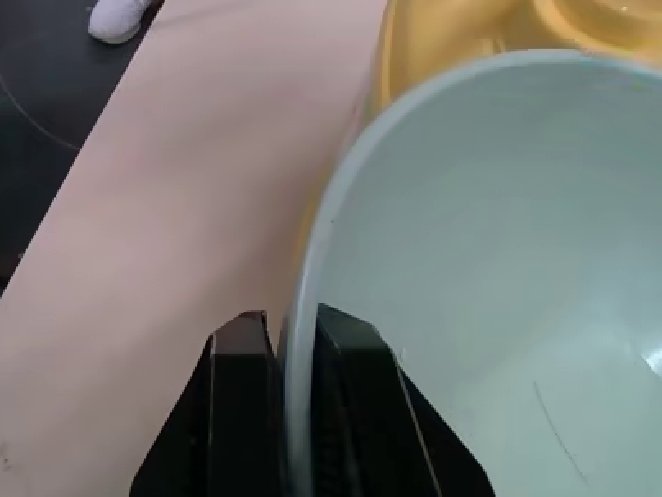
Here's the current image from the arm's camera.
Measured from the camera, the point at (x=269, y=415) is 0.067 meters away.
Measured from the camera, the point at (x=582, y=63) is 0.131 meters away.
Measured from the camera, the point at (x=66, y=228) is 0.265 meters away.
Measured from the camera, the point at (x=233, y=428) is 0.065 meters away.
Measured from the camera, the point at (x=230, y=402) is 0.068 meters away.
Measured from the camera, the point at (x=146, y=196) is 0.280 meters away.
